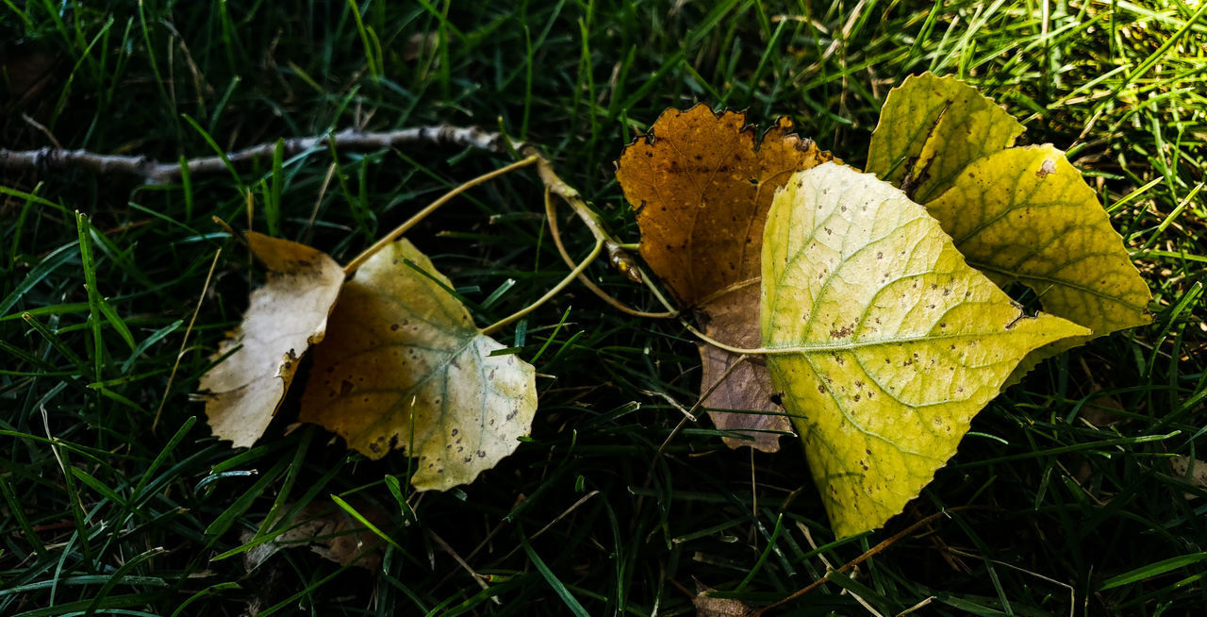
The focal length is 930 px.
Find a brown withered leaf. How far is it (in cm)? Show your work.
Location: (716, 242)
Opposite edges: (697, 105), (745, 443)
Size in pixels = sqrt((745 - 697)**2 + (443 - 105)**2) = 341 px
True size ~ 6.3 cm
Depth = focal length * true size / size in pixels = 930 * 6.3 / 341 = 17.2 cm
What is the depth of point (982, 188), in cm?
16.2
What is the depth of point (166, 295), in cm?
20.4
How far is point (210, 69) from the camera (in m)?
0.240
